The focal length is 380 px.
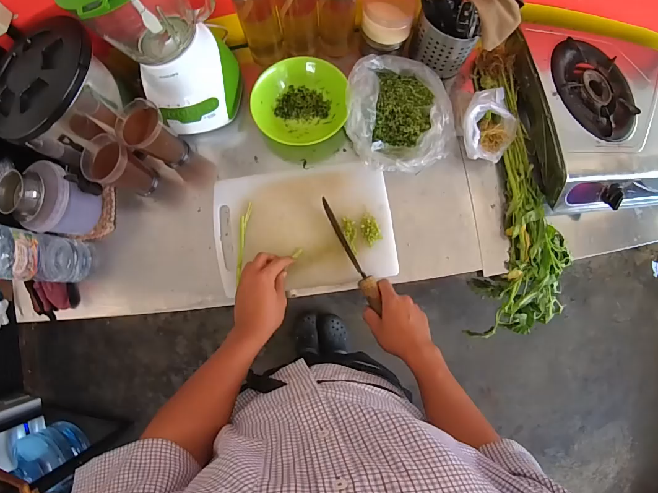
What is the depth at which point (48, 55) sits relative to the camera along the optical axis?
0.396m

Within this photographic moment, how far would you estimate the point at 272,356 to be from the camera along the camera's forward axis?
1.368m

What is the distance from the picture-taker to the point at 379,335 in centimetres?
57.3

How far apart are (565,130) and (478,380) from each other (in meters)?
1.122

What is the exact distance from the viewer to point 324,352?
135.8 cm

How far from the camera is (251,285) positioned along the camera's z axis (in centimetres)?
55.1

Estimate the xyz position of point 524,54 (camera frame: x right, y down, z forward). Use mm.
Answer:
(382, -366, 594)

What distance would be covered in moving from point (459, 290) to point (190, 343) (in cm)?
104.1

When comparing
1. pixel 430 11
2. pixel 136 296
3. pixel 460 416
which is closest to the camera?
pixel 460 416

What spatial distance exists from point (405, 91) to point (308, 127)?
0.187m

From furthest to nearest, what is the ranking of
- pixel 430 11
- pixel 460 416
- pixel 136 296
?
pixel 136 296 > pixel 430 11 > pixel 460 416

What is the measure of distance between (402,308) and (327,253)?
16.1cm

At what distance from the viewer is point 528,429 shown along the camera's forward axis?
130.7 cm

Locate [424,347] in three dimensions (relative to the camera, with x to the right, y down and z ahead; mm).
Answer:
(138, 144, 521)

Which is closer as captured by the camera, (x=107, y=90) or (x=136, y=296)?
(x=107, y=90)

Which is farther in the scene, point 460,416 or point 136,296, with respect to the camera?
point 136,296

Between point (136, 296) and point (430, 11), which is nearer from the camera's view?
point (430, 11)

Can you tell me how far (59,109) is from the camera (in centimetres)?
41.6

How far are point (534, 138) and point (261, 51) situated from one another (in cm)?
54.7

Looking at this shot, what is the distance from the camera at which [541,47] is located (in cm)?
56.0

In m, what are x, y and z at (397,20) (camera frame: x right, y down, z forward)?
(0.123, -0.385, 0.561)

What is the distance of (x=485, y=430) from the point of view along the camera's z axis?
432mm

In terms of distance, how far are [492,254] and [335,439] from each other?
0.469 metres
